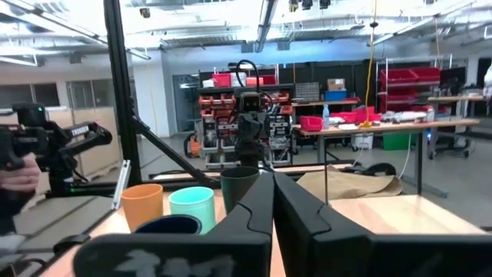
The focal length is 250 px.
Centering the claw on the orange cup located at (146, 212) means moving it 7.8 inches to the left and 9.2 inches down.
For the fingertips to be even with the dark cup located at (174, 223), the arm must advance 9.0 inches.
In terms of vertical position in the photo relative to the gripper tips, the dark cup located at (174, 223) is further down.
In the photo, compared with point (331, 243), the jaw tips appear higher.
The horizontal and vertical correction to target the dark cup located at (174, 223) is 5.0 inches to the left and 8.2 inches down.
